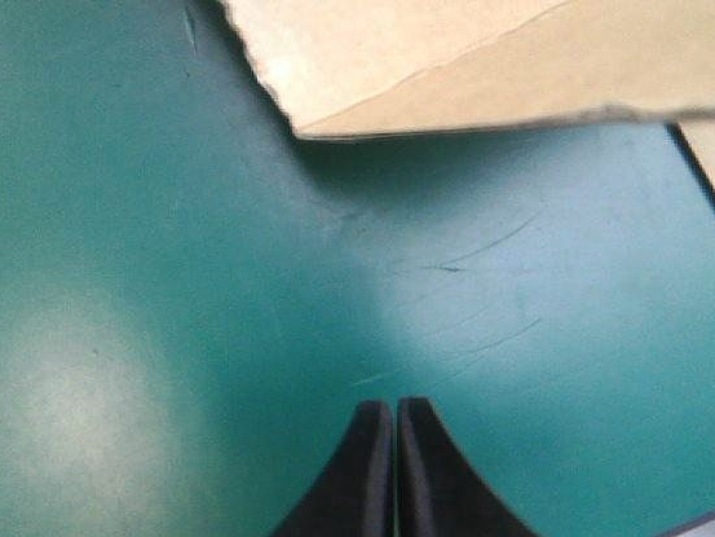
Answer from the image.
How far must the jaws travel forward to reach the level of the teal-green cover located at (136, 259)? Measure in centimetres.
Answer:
The teal-green cover located at (136, 259) is 5.0 centimeters ahead.
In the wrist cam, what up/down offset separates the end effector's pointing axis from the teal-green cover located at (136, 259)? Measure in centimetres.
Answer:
Move 2.0 centimeters up.
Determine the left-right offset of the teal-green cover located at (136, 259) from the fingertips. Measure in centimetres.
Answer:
About 6.4 centimeters to the left, I think.
